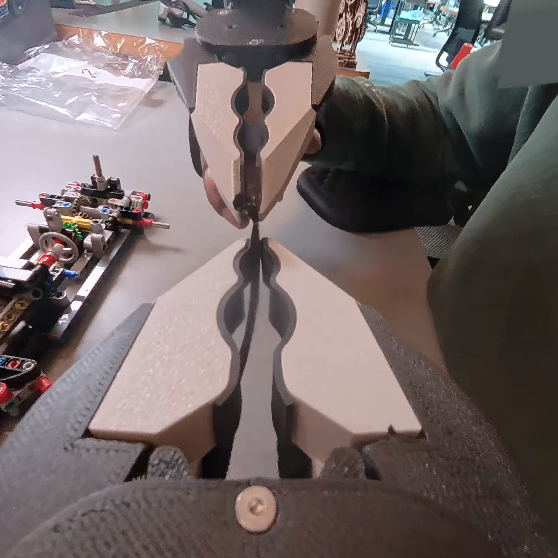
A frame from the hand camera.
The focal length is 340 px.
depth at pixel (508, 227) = 23.9 centimeters
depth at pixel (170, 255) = 29.2 centimeters
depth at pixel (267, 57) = 19.3 centimeters
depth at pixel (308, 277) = 10.9 centimeters
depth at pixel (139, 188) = 35.8 centimeters
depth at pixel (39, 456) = 5.8 centimeters
